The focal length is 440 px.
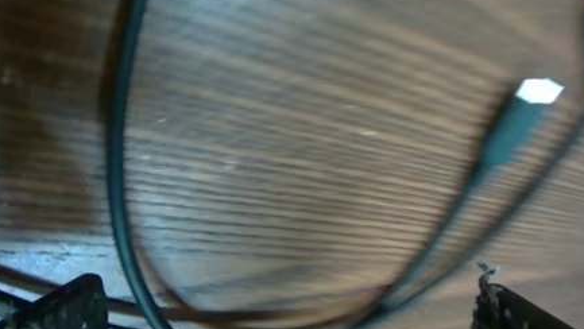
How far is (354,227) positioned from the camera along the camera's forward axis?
0.475ft

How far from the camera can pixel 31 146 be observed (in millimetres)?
98

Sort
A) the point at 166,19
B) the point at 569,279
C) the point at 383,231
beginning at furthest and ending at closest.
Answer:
1. the point at 569,279
2. the point at 383,231
3. the point at 166,19

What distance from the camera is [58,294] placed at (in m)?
0.082

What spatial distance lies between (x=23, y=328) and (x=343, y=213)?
0.304 ft

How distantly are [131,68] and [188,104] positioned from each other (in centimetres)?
1.6

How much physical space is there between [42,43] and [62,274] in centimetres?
5.8

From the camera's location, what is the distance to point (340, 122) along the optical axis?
127 mm

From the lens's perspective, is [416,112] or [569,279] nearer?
[416,112]

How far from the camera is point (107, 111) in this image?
0.333ft

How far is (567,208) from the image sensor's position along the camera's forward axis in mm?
190

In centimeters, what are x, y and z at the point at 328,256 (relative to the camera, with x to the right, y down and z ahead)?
(1.2, 3.0, 14.5)

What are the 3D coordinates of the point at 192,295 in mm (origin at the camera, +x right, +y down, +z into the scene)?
(-29, 38, 130)

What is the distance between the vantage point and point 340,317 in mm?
159

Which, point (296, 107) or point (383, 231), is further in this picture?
point (383, 231)

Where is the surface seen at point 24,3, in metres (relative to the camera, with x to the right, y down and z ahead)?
(-0.054, -0.033, 0.087)

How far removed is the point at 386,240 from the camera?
153mm

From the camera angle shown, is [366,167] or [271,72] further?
[366,167]

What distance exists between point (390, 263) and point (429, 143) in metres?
0.046

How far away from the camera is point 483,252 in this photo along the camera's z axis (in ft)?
0.583

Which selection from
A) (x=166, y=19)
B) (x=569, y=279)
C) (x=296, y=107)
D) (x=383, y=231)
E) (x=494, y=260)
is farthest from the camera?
(x=569, y=279)

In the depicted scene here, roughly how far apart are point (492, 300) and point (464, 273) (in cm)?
9.5

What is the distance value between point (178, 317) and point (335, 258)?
0.171 ft
